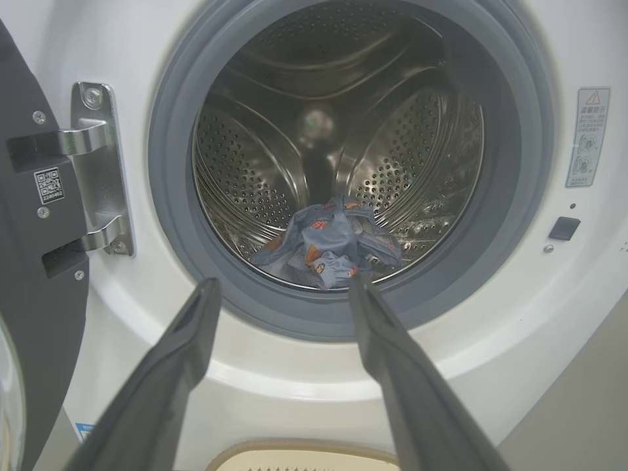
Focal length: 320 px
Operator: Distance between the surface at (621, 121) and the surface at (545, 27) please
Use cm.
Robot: 10.3 centimeters.
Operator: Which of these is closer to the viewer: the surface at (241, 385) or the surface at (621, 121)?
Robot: The surface at (621, 121).
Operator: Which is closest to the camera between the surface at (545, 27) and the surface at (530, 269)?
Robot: The surface at (545, 27).
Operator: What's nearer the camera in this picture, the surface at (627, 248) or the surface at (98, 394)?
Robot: The surface at (627, 248).
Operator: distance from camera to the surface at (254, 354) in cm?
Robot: 35.6 centimeters.
